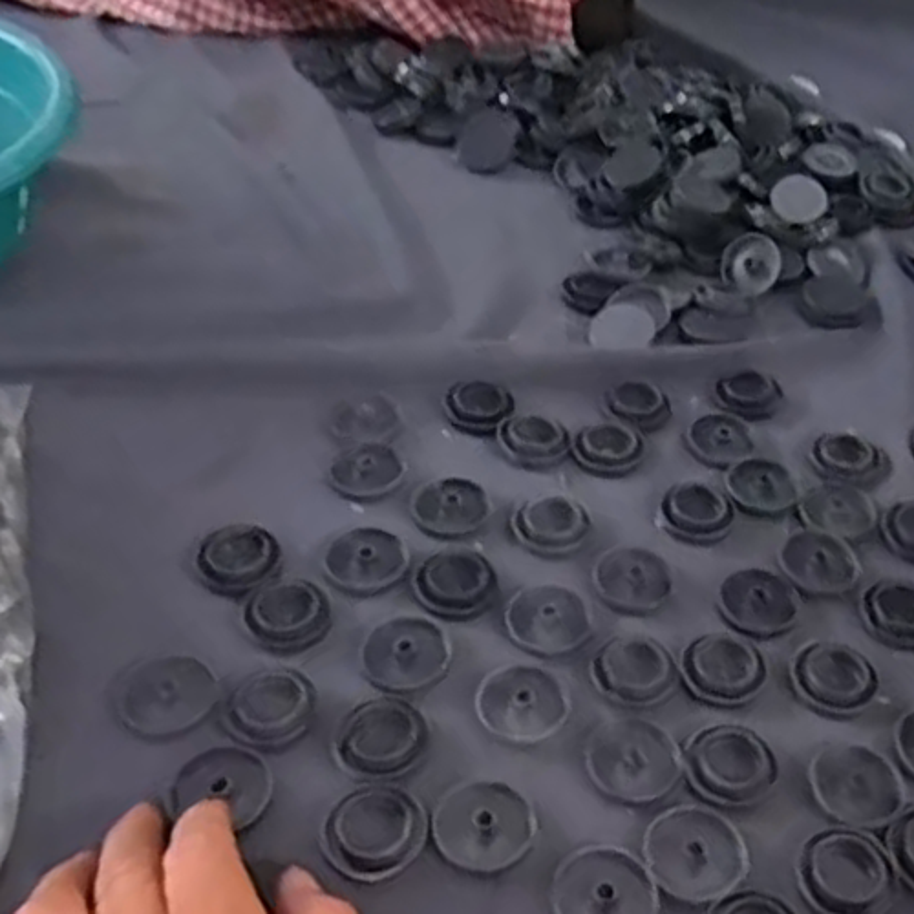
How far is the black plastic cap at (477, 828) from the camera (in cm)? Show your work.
Endpoints: (431, 827), (537, 827)
True size: about 3.6 cm
Size in pixels = 537 - 431 = 106 px
Focal length: about 1180 px
Depth = focal length * true size / size in pixels = 1180 * 3.6 / 106 = 40.1 cm
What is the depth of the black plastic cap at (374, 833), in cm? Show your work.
Endpoints: (320, 833), (427, 833)
True size: about 3.5 cm
Size in pixels = 427 - 320 = 107 px
Depth = focal length * true size / size in pixels = 1180 * 3.5 / 107 = 38.6 cm
